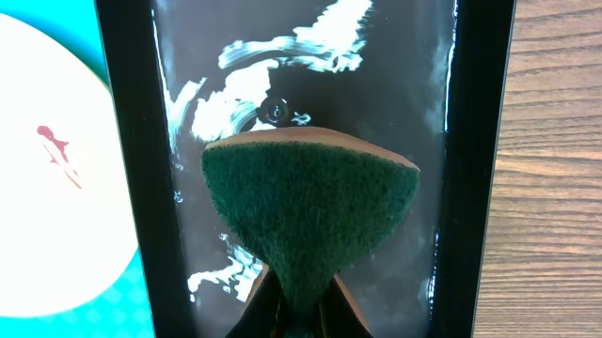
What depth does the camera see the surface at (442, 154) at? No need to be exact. 0.19 m
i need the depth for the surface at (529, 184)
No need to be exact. 0.20 m
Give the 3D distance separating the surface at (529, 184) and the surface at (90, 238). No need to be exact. 0.29 m
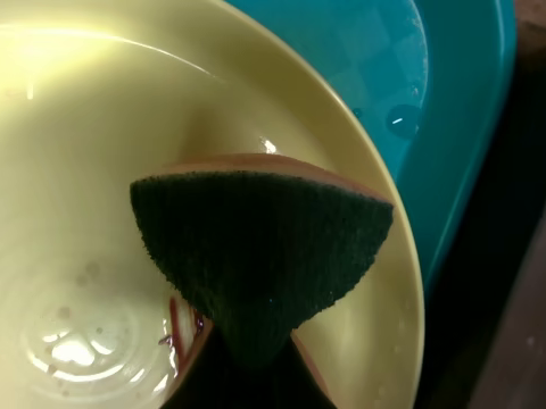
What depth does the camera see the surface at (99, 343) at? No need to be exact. 0.11 m
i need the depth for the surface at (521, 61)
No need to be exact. 0.11 m
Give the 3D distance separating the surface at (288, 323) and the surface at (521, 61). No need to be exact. 0.10 m
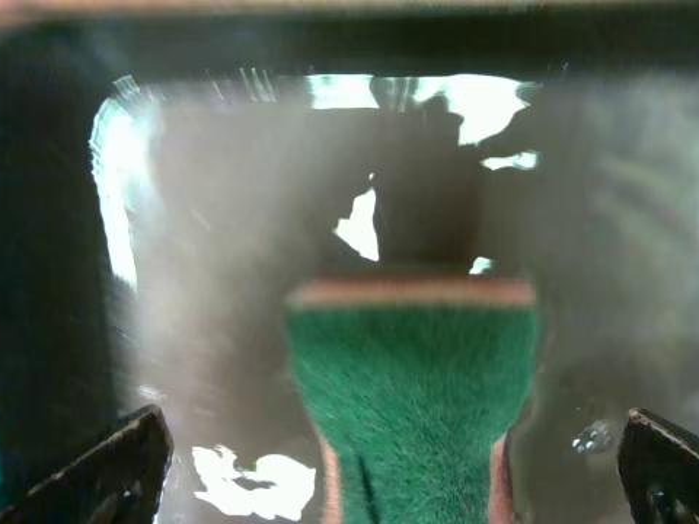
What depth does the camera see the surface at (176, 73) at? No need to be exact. 0.12 m
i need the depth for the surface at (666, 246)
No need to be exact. 0.11 m
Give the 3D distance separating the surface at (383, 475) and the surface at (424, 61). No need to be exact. 0.10 m
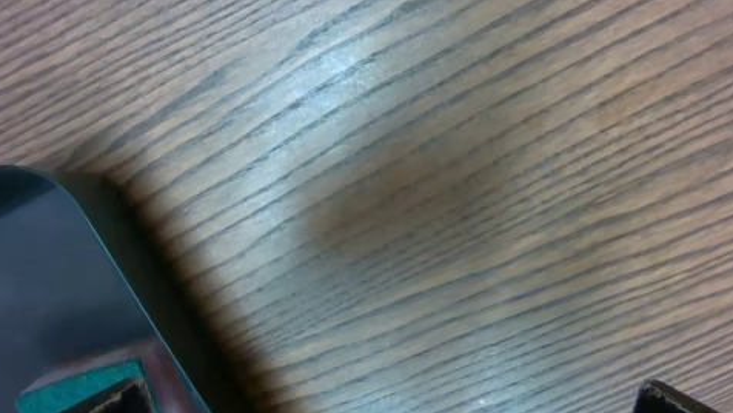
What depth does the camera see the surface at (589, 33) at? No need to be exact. 0.20 m
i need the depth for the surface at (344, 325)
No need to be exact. 0.23 m
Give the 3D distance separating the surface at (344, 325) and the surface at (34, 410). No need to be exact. 0.13 m
